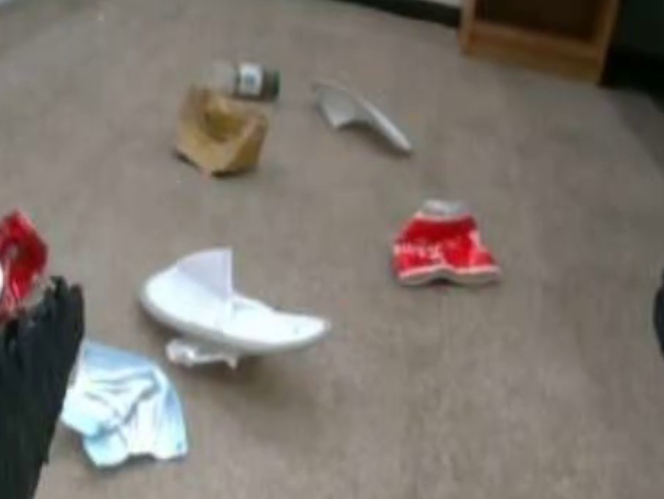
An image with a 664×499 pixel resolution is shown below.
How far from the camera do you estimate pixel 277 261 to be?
987 mm

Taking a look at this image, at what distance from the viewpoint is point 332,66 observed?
177.8 centimetres

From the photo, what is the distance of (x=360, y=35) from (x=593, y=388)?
52.81 inches

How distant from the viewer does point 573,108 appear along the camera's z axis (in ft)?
5.919

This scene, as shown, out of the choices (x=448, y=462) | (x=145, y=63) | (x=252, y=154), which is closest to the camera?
(x=448, y=462)

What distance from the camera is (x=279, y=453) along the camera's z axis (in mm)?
690

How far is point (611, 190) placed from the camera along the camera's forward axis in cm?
139.9

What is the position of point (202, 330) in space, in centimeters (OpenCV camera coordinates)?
(-14.2, 6.7, 76.5)

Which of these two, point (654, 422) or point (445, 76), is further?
point (445, 76)

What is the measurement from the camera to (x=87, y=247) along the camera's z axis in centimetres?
93.4

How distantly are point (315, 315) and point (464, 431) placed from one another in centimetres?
23.2

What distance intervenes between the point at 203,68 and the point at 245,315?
35.87 inches

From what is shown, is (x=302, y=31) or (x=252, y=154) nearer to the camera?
(x=252, y=154)

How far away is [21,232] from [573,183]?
40.70 inches

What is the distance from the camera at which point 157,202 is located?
1069 mm

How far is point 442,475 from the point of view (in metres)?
0.702

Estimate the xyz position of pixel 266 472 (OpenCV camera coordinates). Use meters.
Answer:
(-0.063, 0.161, 0.666)

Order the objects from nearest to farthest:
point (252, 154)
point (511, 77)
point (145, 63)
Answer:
point (252, 154)
point (145, 63)
point (511, 77)

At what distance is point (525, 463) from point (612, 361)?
0.814ft

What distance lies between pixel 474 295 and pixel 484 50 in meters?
1.208

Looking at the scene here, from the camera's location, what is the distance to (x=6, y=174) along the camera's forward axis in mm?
1056

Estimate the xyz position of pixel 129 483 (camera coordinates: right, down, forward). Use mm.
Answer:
(-185, 161, 628)
